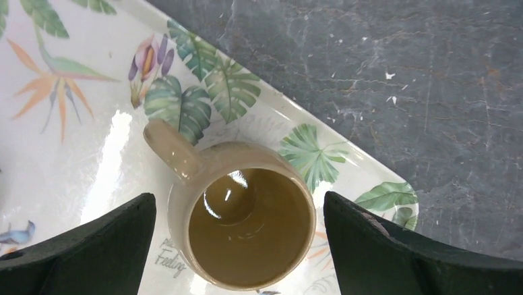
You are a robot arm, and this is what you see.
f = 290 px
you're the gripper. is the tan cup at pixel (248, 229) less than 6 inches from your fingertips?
yep
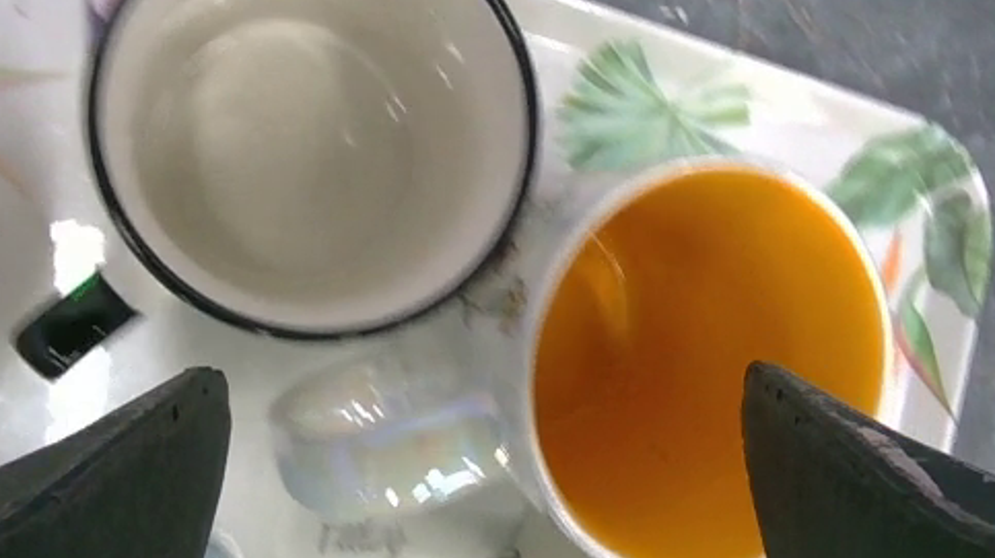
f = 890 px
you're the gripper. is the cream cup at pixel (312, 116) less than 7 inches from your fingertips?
yep
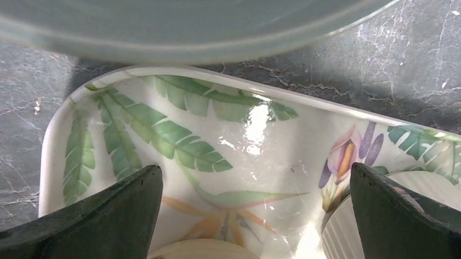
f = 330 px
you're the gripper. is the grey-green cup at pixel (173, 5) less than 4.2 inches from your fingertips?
yep
